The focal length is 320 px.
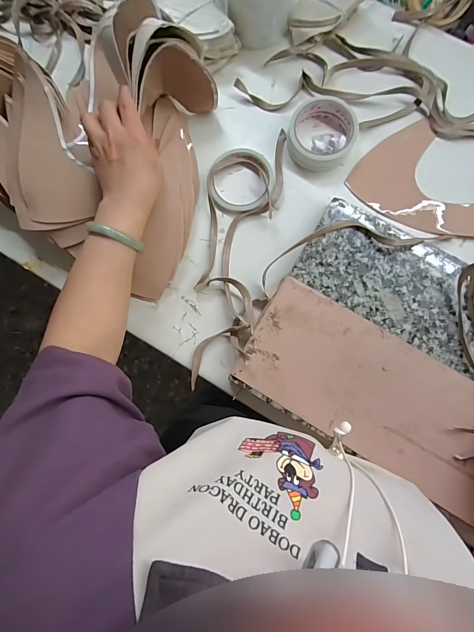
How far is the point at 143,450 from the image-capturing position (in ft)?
0.85

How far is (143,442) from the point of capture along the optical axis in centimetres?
27.0

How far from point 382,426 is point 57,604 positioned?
36.0 centimetres

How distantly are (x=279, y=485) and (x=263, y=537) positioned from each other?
0.04 m

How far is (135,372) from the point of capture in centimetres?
115.1

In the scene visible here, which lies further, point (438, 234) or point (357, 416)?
point (438, 234)

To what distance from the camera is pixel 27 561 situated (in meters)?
0.16

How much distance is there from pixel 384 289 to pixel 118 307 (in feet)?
1.07

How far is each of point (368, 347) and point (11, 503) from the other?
37.3 cm

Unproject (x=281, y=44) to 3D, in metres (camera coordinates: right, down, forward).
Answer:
(0.065, -0.398, 0.475)

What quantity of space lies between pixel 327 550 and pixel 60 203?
1.495 feet

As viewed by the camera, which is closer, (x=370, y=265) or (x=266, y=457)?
(x=266, y=457)

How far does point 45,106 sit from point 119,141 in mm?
113

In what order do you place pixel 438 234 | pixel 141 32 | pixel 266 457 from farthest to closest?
pixel 438 234 > pixel 141 32 > pixel 266 457

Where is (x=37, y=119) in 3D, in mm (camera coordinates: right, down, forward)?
(-239, -236, 388)

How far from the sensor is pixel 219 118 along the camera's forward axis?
1.563 feet

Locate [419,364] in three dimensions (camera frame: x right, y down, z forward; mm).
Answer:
(225, 59, 399)

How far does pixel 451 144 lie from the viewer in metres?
0.45

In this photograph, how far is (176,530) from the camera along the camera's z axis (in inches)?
7.27

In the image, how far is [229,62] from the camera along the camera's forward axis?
1.571 ft

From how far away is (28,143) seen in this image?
393mm

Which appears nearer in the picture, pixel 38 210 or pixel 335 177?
pixel 38 210

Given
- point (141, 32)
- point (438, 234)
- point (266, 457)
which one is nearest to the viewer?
point (266, 457)
